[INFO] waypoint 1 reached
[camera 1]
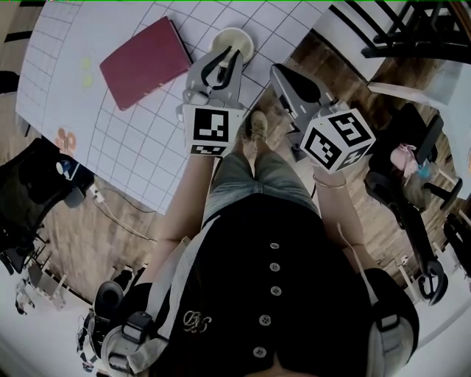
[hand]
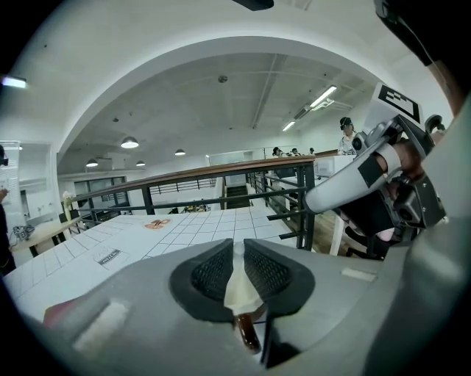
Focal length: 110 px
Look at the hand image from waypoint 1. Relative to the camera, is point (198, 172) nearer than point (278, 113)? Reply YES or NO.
YES
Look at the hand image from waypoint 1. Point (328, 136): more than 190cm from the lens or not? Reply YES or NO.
YES
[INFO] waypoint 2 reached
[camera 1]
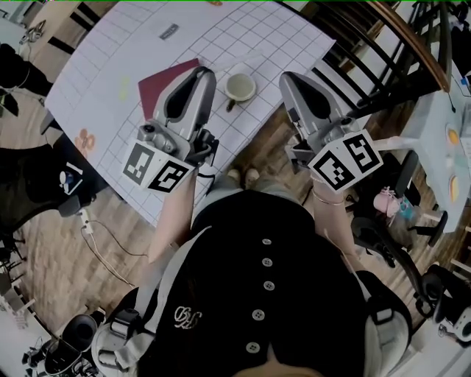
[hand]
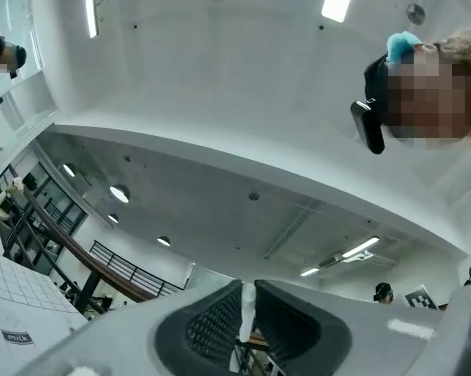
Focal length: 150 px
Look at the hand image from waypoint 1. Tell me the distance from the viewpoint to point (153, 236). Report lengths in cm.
about 33.7cm
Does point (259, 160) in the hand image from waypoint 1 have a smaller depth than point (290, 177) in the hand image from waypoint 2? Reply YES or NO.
YES
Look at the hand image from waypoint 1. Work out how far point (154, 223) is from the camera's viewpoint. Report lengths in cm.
about 45.8cm
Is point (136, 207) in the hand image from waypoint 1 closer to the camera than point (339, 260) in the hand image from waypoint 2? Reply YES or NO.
YES
